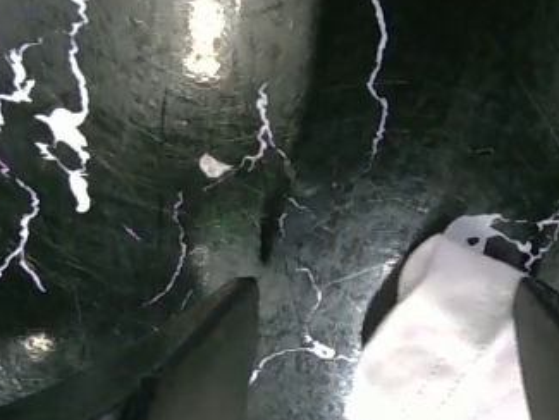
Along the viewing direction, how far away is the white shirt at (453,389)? approx. 15.2 centimeters
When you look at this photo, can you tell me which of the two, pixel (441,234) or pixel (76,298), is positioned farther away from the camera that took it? pixel (76,298)
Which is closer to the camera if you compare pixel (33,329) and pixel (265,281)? pixel (265,281)
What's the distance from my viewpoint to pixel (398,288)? approx. 15.0 centimeters
